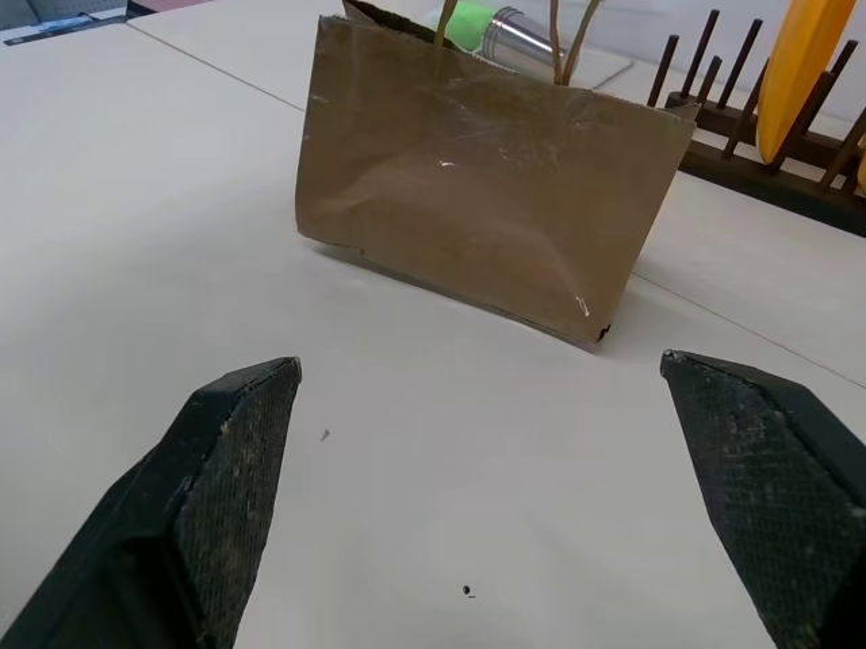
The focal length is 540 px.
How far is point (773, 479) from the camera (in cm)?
7.0
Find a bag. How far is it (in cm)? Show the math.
Pixel: (486, 218)
Edges: (303, 131), (647, 235)
Apparent span = sqrt((647 - 303)^2 + (235 - 131)^2) = 359 px
Real span ≈ 19.1 cm
Distance = focal length * real span / apparent span = 540 * 19.1 / 359 = 28.7 cm
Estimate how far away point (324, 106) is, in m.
0.29
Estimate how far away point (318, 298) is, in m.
0.32
